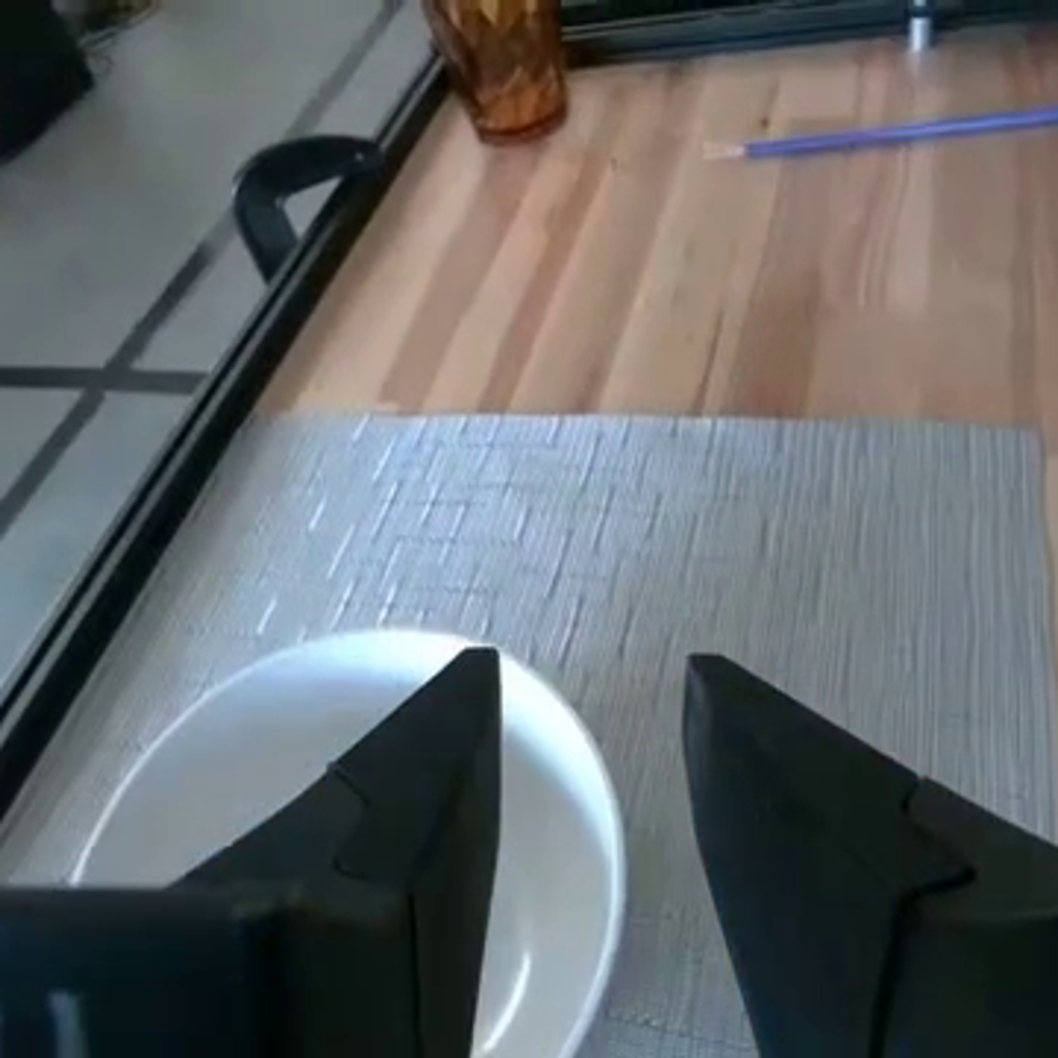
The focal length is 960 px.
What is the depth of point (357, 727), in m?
0.301
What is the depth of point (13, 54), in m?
3.202
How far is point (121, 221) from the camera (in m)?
2.788
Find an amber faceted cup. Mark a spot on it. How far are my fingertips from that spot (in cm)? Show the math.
Where the fingertips would meet: pixel (609, 704), depth ≈ 11.0 cm
Amber faceted cup: pixel (518, 86), depth ≈ 60.6 cm
Forward = object depth − fingertip depth = 60.6 − 11.0 = 49.6 cm
Right of the fingertips ≈ -1.1 cm
Down from the fingertips ≈ -30.7 cm
Straight-line distance = √(forward² + right² + down²) = √(49.6² + (-1.1)² + (-30.7)²) = 58.3 cm
